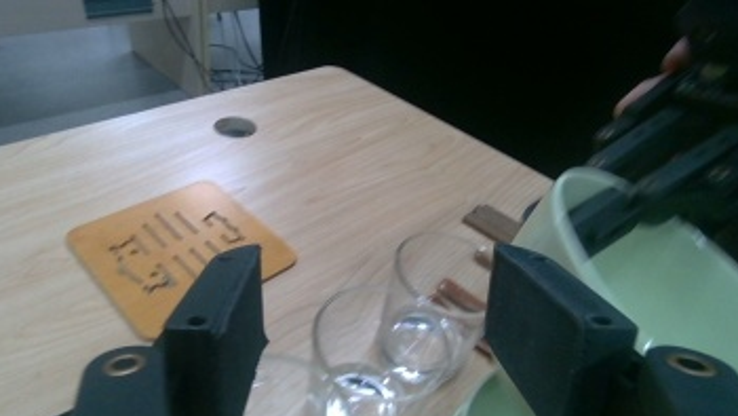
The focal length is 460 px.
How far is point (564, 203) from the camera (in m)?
0.190
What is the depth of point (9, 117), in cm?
151.9
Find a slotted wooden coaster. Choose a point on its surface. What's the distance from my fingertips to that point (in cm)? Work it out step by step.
Where the fingertips would meet: pixel (369, 283), depth ≈ 11.4 cm
Slotted wooden coaster: pixel (144, 248), depth ≈ 37.3 cm
Forward = object depth - fingertip depth = 37.3 - 11.4 = 25.9 cm
Right of the fingertips ≈ -16.1 cm
Down from the fingertips ≈ -1.2 cm
Distance = √(forward² + right² + down²) = √(25.9² + (-16.1)² + (-1.2)²) = 30.5 cm
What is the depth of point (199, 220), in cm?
40.7
